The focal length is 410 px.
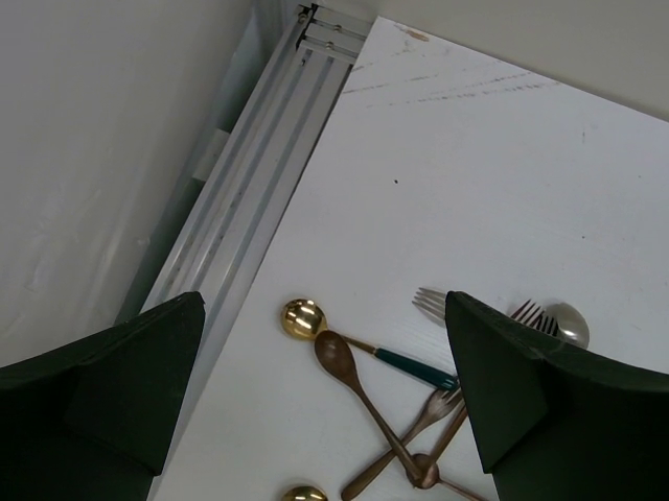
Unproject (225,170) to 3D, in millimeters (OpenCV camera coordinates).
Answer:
(-131, -100, 477)

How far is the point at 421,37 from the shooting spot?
0.519m

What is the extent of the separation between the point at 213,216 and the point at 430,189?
24.4 centimetres

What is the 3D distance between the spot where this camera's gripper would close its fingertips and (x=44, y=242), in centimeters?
24.9

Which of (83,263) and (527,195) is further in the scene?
(527,195)

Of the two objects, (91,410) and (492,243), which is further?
(492,243)

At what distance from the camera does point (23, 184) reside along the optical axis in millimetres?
254

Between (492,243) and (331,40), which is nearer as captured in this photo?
(492,243)

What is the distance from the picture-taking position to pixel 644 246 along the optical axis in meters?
0.458

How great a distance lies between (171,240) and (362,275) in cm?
23.4

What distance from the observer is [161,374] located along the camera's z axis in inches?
4.47

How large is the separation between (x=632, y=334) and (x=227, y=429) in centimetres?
42.8

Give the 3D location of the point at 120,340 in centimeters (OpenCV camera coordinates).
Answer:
(-5.2, 2.0, 9.7)

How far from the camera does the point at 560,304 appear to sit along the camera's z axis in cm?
43.3

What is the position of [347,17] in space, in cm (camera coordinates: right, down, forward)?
(1.3, -31.5, 53.4)

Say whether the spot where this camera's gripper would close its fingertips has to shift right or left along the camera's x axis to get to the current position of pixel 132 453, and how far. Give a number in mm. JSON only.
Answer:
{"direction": "left", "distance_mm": 44}

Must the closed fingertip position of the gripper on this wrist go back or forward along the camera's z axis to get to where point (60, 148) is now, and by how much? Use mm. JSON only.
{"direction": "forward", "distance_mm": 123}

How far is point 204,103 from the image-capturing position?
1.511 ft

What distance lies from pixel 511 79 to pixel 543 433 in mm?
533

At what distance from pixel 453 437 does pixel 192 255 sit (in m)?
0.325

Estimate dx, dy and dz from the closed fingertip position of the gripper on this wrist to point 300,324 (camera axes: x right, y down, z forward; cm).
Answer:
(-3.0, 4.9, 24.5)

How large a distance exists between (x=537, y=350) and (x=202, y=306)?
112 millimetres

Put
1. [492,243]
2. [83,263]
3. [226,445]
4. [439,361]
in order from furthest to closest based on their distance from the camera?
[492,243] > [439,361] > [226,445] > [83,263]

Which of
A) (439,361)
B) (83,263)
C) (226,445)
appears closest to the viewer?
(83,263)

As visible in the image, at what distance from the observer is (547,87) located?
510 mm

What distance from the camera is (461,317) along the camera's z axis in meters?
0.127

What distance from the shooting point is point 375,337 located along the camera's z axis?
412mm
